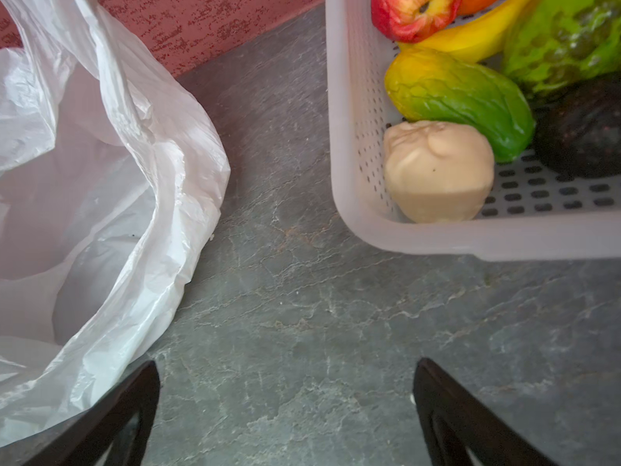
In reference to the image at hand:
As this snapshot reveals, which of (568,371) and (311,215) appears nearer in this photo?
(568,371)

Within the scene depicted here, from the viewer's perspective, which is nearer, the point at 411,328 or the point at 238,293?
the point at 411,328

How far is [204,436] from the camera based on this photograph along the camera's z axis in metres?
0.232

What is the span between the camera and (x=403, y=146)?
0.629 ft

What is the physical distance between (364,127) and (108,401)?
194 mm

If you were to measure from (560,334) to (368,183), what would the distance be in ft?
0.517

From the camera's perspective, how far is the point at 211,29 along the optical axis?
1.268 feet

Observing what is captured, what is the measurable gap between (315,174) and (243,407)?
22.0 centimetres

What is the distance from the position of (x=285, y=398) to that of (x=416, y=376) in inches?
6.32

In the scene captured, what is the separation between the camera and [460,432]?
0.256 ft

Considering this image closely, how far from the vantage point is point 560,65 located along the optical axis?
0.614ft

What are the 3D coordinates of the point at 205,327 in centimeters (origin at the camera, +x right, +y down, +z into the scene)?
(-11.1, 9.2, 26.5)

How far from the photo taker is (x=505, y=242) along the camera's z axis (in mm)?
121

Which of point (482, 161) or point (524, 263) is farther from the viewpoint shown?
point (524, 263)

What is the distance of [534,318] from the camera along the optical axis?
0.198 m

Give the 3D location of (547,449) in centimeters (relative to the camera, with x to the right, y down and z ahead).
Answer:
(14.2, 12.2, 17.7)

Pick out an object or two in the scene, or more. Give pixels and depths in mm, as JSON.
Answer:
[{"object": "mango", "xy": [458, 97], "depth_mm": 206}]

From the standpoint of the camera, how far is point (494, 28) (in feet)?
0.767
